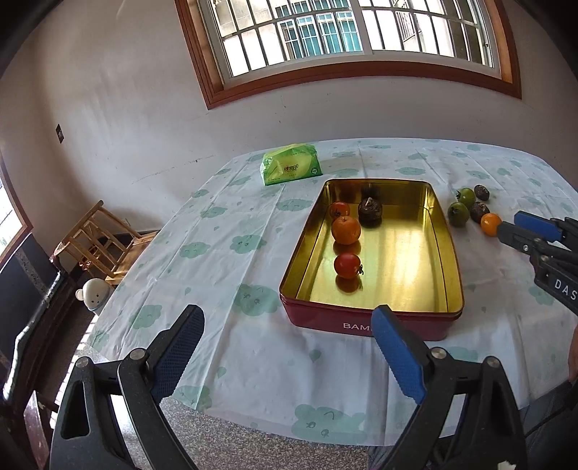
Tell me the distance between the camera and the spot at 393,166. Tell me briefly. The depth of the spot at 393,166 is 46 centimeters.
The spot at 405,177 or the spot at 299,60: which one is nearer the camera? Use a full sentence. Comparing the spot at 405,177 and the spot at 299,60, the smaller distance from the camera belongs to the spot at 405,177.
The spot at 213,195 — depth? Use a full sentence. The z-distance from the camera to the spot at 213,195 is 55 centimeters.
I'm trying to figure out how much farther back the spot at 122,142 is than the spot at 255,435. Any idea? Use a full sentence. The difference in camera distance, the spot at 122,142 minus the spot at 255,435, is 96 centimeters.
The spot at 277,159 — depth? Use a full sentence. From the lens, the spot at 277,159 is about 47 centimeters away.
